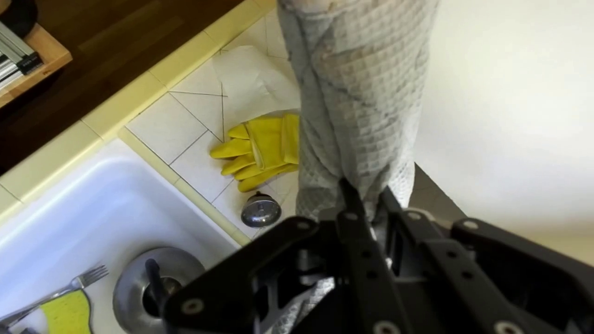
the spot at pixel (x=579, y=55) range from camera ... 10 inches.
point-to-point distance the spot at pixel (x=579, y=55)–the spot at pixel (x=172, y=69) ... 25 inches.
the spot at pixel (x=581, y=56)–the spot at pixel (x=453, y=16) distance ... 4 inches.
the spot at pixel (x=172, y=69) rearward offset from the spot at pixel (x=581, y=56) ... 17 inches.
the spot at pixel (x=453, y=16) depth beyond the spot at pixel (x=359, y=244) ... 7 inches.
range to the spot at pixel (x=574, y=21) ... 10 inches.
depth of the spot at pixel (x=9, y=226) ... 21 inches.
